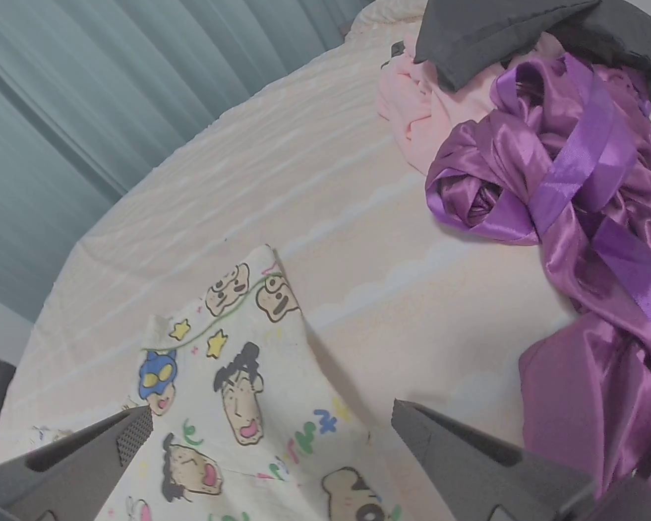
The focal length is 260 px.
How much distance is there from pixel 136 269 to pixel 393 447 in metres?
0.405

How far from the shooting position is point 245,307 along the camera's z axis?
7.08 inches

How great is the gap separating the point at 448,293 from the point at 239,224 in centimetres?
21.9

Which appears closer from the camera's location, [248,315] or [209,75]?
[248,315]

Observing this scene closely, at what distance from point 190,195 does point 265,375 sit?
1.300ft

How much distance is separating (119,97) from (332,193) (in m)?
1.259

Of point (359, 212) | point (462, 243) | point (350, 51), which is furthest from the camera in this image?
point (350, 51)

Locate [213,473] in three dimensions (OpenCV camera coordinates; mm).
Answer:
(-58, 121, 107)

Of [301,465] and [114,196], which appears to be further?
[114,196]

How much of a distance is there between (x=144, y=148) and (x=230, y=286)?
125.0cm

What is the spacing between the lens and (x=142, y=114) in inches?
35.44

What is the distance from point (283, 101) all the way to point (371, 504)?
2.179ft

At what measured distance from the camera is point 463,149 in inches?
5.97

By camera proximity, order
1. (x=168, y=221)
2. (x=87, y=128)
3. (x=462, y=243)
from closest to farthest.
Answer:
(x=462, y=243) → (x=168, y=221) → (x=87, y=128)

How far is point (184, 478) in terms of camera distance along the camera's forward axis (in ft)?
0.356

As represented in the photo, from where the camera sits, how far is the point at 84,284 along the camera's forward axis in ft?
1.421

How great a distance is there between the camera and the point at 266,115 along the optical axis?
53.0 cm

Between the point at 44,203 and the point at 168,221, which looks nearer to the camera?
the point at 168,221

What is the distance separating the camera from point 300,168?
298mm

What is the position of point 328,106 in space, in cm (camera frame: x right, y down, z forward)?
(1.4, -25.3, 39.9)

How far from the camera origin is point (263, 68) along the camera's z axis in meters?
1.001

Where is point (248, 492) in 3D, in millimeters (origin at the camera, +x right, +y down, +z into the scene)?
(-33, 116, 95)

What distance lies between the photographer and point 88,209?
1018 millimetres
